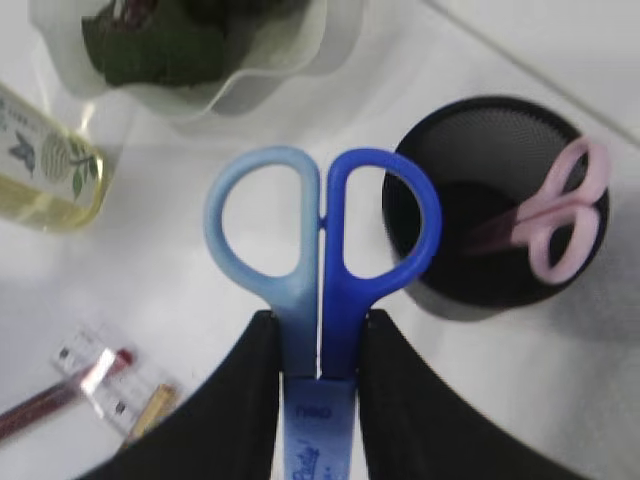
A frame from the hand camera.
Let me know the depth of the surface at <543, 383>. 262 mm
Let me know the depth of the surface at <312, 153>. 320 mm
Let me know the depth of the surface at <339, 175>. 106 mm
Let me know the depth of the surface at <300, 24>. 337 mm
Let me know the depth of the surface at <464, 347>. 274 mm
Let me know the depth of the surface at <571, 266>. 166 mm
